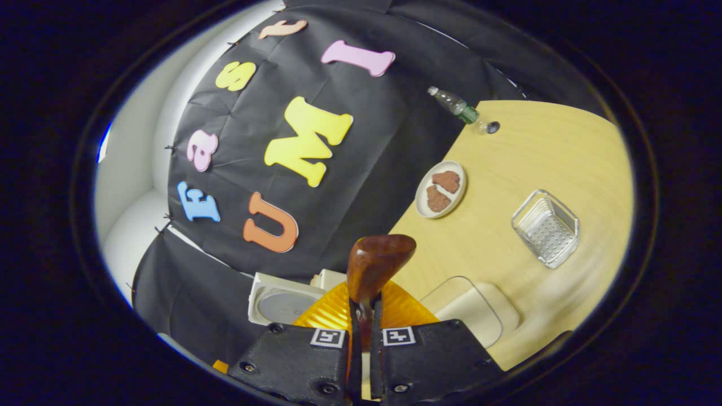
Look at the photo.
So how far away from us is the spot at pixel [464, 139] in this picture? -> Roughly 19.3 in from the viewpoint.
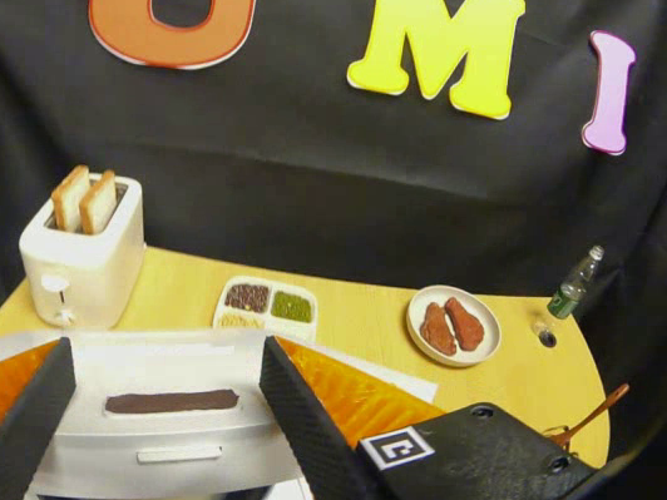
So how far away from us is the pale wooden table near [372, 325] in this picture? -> Roughly 24.9 in from the viewpoint.
